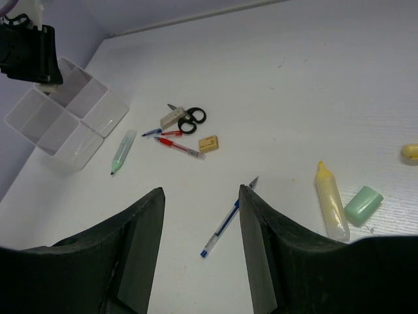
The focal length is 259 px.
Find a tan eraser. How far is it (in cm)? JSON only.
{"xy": [207, 144], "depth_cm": 44.0}
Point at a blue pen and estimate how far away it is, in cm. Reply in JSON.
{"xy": [225, 226], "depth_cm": 36.9}
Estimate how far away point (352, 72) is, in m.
0.399
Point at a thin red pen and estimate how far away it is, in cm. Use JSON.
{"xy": [180, 147], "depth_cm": 47.6}
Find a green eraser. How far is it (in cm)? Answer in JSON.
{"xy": [364, 203], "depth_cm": 29.4}
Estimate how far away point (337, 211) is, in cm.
30.4
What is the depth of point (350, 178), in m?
0.328
